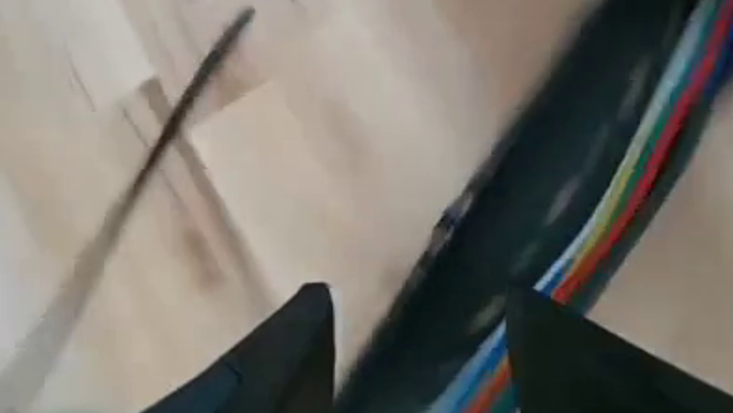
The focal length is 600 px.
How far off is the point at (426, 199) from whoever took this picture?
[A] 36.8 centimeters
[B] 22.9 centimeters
B
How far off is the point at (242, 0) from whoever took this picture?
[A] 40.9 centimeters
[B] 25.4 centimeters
B
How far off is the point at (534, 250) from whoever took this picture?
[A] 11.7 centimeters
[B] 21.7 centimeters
B
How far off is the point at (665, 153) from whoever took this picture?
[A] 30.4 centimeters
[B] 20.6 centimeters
B
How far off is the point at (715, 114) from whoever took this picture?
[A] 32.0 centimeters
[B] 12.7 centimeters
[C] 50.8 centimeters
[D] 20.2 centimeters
D
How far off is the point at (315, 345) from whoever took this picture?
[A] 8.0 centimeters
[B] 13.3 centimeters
A
